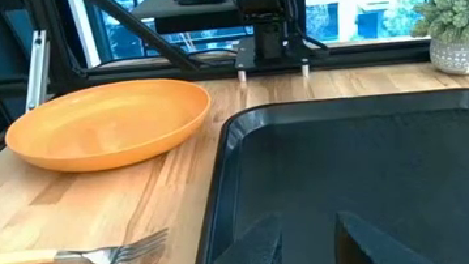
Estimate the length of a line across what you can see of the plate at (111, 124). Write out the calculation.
True span ≈ 23.3 cm
Opposite edges: (8, 146), (209, 106)
Apparent span = sqrt((209 - 8)^2 + (146 - 106)^2) = 205 px
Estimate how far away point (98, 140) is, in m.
0.541
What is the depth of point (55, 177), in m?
0.469
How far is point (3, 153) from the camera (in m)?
0.533
